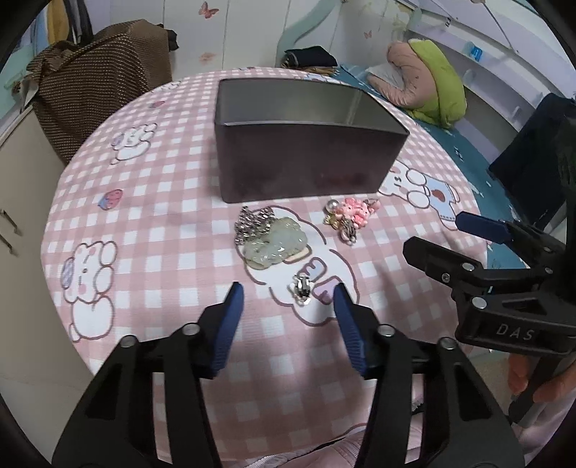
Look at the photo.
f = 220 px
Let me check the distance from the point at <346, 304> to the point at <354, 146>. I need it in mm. About 107 millimetres apart.
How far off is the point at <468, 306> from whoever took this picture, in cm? 6.4 centimetres.
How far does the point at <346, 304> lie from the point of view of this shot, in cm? 9.6 centimetres from the camera.
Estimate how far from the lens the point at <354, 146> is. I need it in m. 0.143 metres from the camera.
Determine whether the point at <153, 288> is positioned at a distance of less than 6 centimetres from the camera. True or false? false
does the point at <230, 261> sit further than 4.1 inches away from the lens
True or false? true
